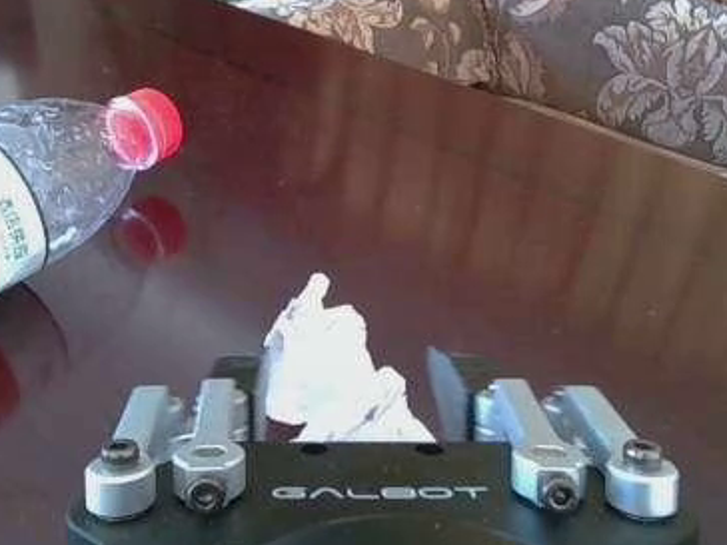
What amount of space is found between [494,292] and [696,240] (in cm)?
10.7

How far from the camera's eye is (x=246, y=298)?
0.305m

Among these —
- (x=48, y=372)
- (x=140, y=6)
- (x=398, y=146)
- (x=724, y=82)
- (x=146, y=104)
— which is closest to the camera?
(x=48, y=372)

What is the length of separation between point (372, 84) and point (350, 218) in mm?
141

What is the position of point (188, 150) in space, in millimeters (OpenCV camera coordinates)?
(-88, -62, 387)

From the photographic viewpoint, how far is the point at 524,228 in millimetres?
356

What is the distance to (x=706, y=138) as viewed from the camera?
4.052 feet

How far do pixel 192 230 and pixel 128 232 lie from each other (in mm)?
27

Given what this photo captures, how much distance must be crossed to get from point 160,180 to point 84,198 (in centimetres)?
8.0

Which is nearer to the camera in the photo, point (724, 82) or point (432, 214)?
point (432, 214)

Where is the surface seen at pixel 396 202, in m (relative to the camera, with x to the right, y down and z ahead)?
(0.015, -0.033, 0.366)

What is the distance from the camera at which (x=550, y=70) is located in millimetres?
1327

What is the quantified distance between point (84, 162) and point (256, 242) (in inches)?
3.15

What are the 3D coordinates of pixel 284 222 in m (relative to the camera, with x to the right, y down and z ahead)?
(-0.035, -0.022, 0.345)

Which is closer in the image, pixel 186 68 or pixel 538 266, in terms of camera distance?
pixel 538 266

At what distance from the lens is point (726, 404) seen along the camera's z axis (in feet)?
0.930

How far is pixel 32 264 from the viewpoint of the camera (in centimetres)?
27.5

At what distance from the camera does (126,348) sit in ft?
0.914

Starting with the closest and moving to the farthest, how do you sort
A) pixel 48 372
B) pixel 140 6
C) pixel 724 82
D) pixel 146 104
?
pixel 48 372 → pixel 146 104 → pixel 140 6 → pixel 724 82

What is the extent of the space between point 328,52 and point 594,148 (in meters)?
0.180

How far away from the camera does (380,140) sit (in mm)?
409

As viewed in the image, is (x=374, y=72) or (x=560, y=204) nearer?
(x=560, y=204)

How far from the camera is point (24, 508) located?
227mm
